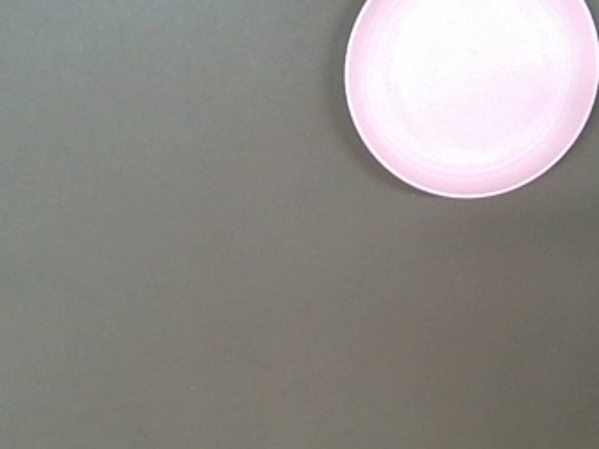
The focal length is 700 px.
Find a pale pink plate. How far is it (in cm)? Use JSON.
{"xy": [473, 45], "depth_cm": 55.1}
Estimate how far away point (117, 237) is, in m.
0.628
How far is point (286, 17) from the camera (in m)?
0.563
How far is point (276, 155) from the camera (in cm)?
59.7
